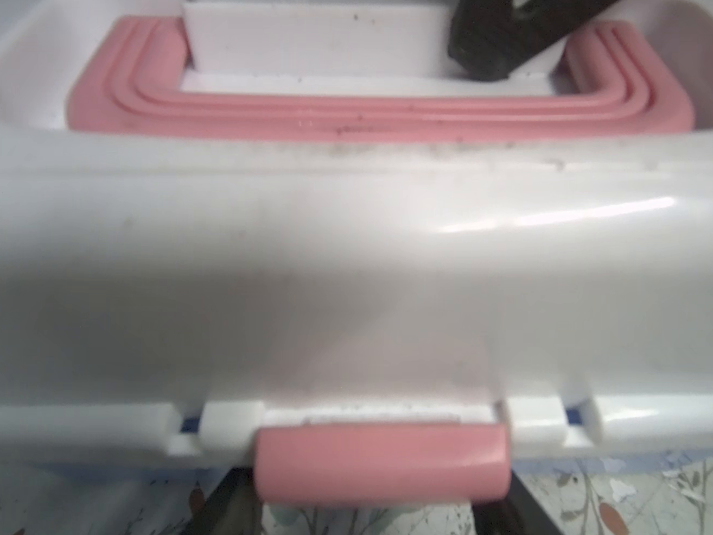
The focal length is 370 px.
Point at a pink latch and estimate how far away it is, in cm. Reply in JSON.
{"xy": [354, 465], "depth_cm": 6.3}
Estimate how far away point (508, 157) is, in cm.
5.4
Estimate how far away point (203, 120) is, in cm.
7.1
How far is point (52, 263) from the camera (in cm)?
5.1
